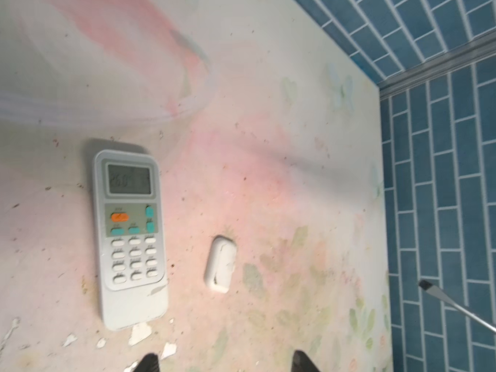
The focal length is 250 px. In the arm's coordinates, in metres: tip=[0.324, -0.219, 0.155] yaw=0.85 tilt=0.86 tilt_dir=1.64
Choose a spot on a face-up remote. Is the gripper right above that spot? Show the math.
Face-up remote: pixel (126, 173)
Where the gripper would land: (113, 304)
Error right in the picture: about 0.006 m
Error up in the picture: about 0.098 m
Picture right, in the arm's axes = (cos(yaw), sin(yaw)) = (cos(0.85), sin(0.85)) = (0.660, 0.751)
Picture up, in the arm's axes = (-sin(yaw), cos(yaw)) = (-0.751, 0.660)
Move = error right * picture right + error up * picture up = 0.006 * (0.660, 0.751) + 0.098 * (-0.751, 0.660) = (-0.070, 0.069) m
Target = tip + move = (0.324, -0.219) + (-0.070, 0.069) = (0.254, -0.150) m
Length of the move = sqrt((-0.070)^2 + 0.069^2) = 0.098 m
Lined up (within 0.02 m)? 0.098 >= 0.02, so no
